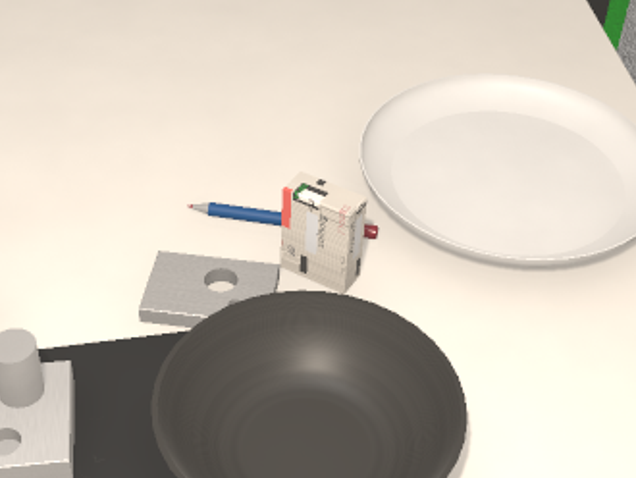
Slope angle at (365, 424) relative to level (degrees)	3
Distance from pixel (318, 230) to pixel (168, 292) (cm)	9.4
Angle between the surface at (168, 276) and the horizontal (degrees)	0
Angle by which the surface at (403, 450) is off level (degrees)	36
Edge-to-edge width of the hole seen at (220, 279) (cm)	2.0
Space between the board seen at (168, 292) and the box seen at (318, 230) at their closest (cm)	0.7
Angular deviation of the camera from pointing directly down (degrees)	48
